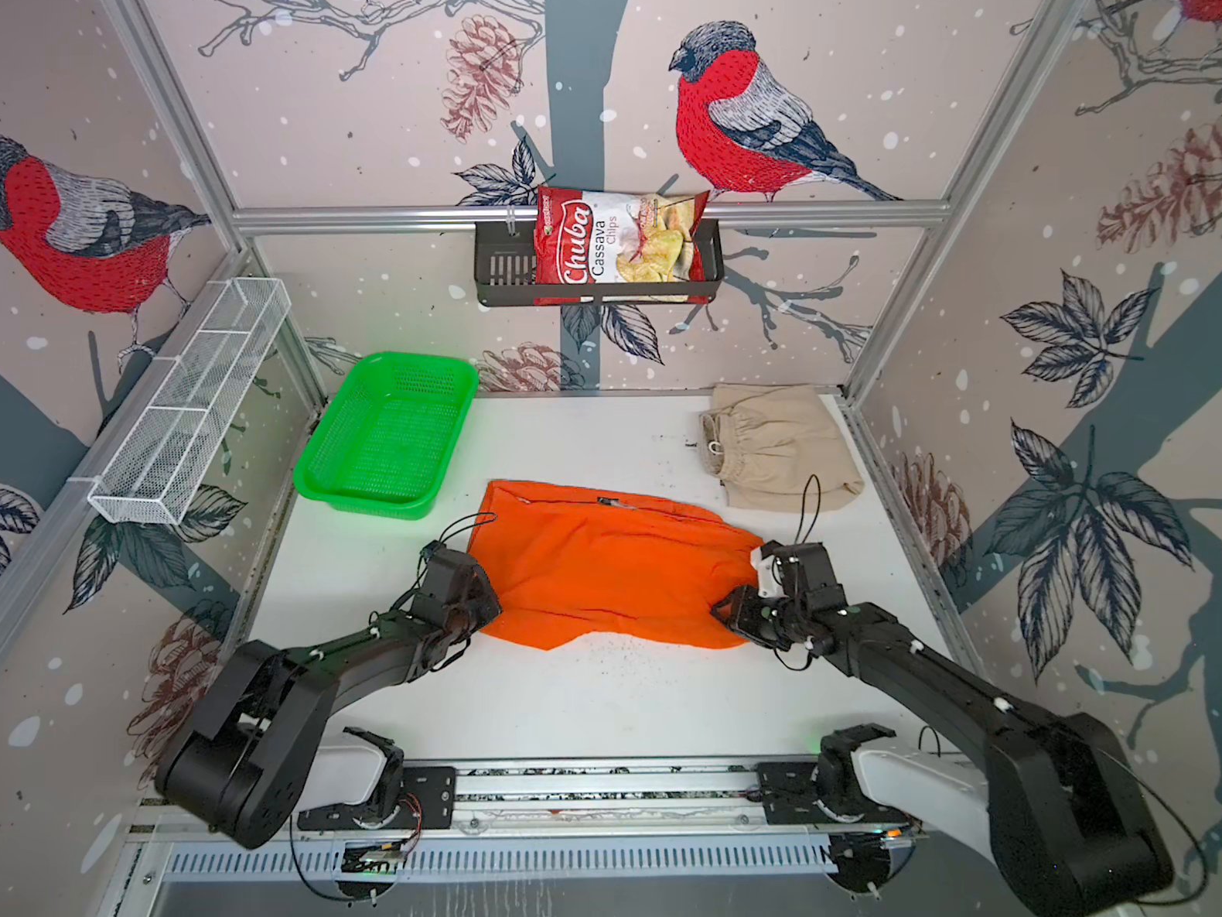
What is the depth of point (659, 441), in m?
1.153
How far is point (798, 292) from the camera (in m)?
1.096
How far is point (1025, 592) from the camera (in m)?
0.821
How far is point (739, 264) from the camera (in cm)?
103.9
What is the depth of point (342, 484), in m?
1.087
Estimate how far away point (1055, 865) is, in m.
0.397
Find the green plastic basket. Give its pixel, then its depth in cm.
(387, 444), 115.0 cm
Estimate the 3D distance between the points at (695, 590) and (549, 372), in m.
0.558
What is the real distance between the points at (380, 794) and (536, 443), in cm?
65.5
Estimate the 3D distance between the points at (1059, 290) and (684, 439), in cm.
60.8
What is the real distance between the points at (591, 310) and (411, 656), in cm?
75.1
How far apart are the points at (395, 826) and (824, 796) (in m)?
0.551
